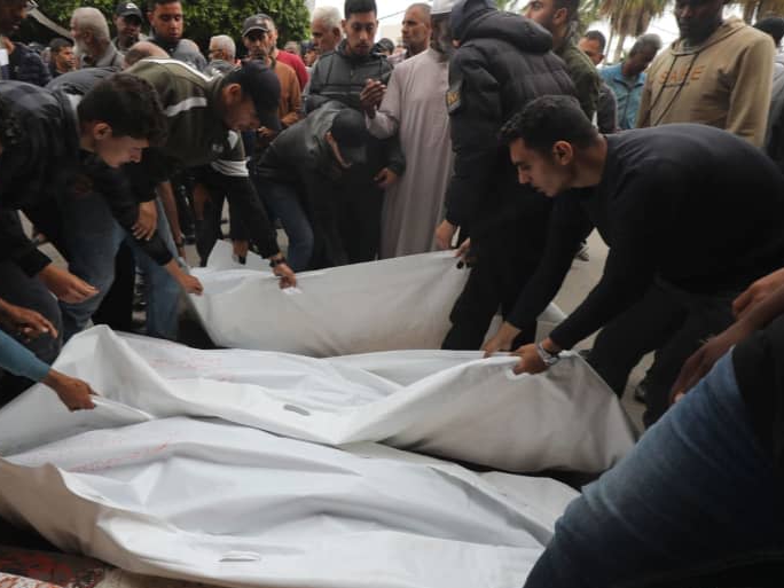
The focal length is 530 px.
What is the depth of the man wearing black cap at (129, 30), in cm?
342.0
